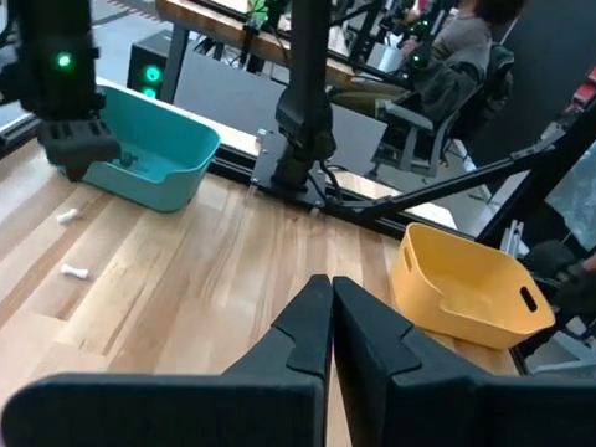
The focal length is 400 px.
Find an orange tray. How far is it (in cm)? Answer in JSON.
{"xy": [465, 289], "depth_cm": 64.0}
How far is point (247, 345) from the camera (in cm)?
42.2
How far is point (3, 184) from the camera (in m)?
0.468
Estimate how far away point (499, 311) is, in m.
0.602
